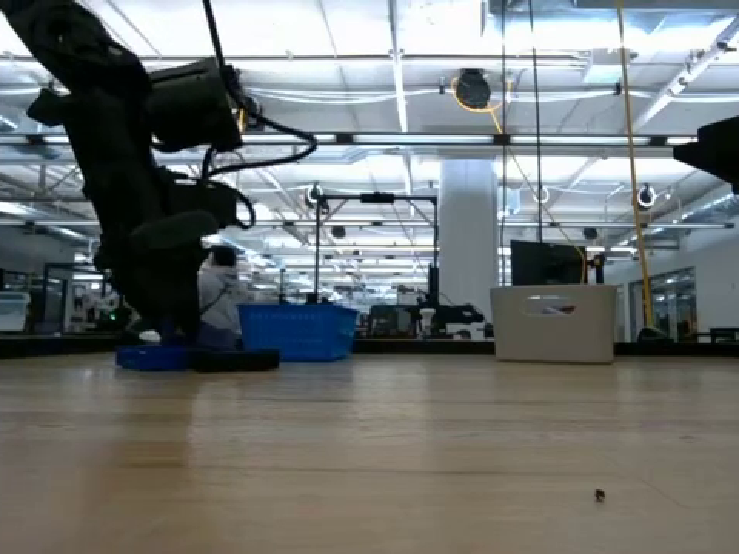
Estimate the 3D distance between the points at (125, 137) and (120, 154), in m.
0.015
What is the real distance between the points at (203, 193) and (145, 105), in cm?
8.1
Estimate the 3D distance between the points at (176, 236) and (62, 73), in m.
0.171
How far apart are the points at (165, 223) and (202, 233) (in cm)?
2.6
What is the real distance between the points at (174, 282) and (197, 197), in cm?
8.3
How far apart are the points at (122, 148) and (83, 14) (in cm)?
10.8
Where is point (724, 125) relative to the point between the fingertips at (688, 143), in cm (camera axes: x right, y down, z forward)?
1.0, -0.6, -3.1
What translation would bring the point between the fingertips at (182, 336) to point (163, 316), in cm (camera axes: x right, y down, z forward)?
-2.8, -1.6, 2.3
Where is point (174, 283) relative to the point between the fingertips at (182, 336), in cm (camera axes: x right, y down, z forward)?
1.5, -4.7, -4.5
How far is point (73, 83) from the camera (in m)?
0.411
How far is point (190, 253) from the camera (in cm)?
38.8
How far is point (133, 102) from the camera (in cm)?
41.7
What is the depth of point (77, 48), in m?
0.386
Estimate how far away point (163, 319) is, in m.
0.467
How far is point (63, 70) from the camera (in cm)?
39.3
